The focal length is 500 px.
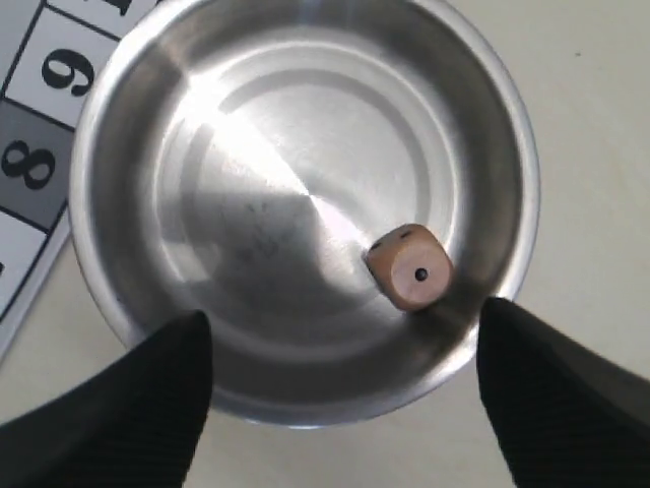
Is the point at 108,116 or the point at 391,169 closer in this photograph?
the point at 108,116

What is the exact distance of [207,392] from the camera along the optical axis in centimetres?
11.6

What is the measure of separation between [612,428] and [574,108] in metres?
0.22

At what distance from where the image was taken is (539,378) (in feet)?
0.29

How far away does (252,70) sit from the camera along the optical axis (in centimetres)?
23.1

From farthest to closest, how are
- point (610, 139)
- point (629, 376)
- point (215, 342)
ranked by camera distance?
point (610, 139), point (215, 342), point (629, 376)

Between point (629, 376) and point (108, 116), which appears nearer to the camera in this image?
point (629, 376)

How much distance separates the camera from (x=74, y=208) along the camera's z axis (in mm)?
186

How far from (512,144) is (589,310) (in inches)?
4.09

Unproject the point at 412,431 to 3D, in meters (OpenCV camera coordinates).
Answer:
(0.043, 0.100, 0.243)

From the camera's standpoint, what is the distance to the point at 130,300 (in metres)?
0.20

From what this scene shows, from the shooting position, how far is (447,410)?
0.24m

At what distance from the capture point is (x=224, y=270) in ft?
0.77

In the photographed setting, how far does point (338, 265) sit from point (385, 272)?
0.03 m

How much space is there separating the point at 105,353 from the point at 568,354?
20.7 centimetres

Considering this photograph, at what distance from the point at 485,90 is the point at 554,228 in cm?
8.5

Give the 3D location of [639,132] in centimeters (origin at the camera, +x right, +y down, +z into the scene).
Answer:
(15.7, -4.5, 25.1)

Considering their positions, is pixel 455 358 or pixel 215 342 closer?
pixel 455 358

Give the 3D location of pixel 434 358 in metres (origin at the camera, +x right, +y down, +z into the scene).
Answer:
(0.045, 0.055, 0.206)

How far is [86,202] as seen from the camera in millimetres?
187

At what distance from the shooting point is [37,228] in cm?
22.9

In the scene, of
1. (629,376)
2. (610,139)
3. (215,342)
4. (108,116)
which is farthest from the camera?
(610,139)

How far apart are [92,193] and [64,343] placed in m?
0.08
